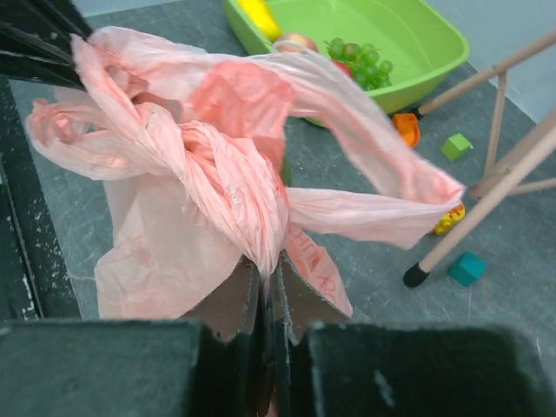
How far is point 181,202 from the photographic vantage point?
15.8 cm

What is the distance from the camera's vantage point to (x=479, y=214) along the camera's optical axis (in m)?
0.35

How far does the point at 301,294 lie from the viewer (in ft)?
0.30

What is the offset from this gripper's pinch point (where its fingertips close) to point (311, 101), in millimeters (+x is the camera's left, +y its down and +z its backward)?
(-19, -64, -12)

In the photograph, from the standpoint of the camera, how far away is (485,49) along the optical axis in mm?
644

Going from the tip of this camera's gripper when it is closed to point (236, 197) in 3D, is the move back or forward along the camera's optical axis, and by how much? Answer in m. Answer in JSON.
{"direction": "back", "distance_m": 0.027}

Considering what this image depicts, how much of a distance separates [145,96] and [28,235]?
0.31m

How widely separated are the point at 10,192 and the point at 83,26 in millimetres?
326

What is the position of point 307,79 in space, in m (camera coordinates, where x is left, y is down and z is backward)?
(-0.012, -0.054, -0.158)

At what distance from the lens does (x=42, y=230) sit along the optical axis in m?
0.39

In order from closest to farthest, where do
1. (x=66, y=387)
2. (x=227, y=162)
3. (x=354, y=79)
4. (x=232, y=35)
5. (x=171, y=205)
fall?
(x=66, y=387), (x=227, y=162), (x=171, y=205), (x=354, y=79), (x=232, y=35)

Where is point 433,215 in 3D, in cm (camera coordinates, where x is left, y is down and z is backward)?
(-6.0, 0.3, -14.6)

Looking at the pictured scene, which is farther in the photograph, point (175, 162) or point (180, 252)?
point (180, 252)

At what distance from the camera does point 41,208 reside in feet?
1.32

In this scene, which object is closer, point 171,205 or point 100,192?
point 171,205

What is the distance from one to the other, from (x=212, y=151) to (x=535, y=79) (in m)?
0.66

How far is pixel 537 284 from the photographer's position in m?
0.45

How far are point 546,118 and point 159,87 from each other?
15.11 inches

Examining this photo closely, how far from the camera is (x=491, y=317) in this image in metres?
0.41

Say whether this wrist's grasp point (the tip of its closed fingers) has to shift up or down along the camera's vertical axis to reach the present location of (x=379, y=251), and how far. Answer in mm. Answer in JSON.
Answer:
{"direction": "down", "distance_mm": 32}

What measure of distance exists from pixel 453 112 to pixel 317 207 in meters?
0.54

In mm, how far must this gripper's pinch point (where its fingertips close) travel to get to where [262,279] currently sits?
41

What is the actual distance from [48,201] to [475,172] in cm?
54.5

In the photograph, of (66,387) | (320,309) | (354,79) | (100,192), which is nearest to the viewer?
(66,387)

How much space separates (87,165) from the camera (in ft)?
0.58

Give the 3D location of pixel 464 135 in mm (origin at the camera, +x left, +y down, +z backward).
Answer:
(-278, -108, -564)

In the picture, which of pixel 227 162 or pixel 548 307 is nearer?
pixel 227 162
